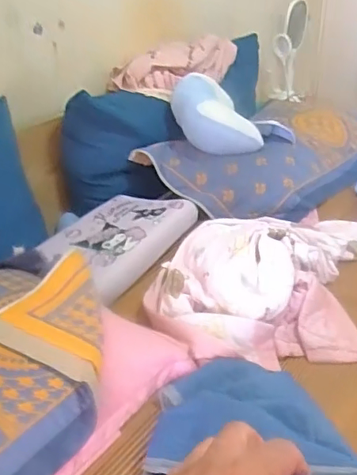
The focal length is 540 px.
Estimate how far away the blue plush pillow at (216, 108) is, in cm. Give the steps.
Edges: (182, 76), (250, 153)
Real span ≈ 27.6 cm
Span in pixels = √((250 − 182)² + (153 − 76)²) = 103 px
Depth = focal length × real span / span in pixels = 540 × 27.6 / 103 = 144.7 cm
